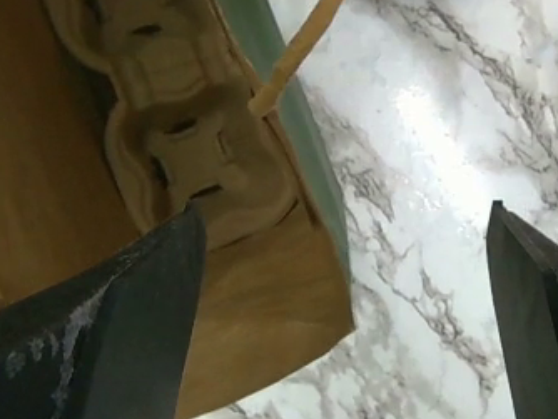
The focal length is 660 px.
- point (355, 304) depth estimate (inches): 18
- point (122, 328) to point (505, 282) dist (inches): 3
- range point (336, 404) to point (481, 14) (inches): 11
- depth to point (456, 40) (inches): 16
